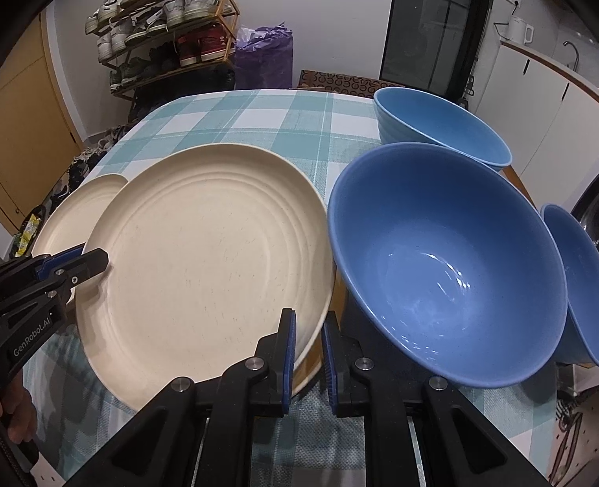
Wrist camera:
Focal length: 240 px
What's the depth of the spot at (x=375, y=341) in this frame? 0.157 m
What is the distance between the camera and the spot at (x=264, y=240)? 0.165 m
Would you say the spot at (x=347, y=172) is behind the spot at (x=201, y=170), depth-wise, from the camera's view? True or false? false
Of the spot at (x=302, y=182) and the spot at (x=421, y=408), which lies nearer to the camera? the spot at (x=421, y=408)
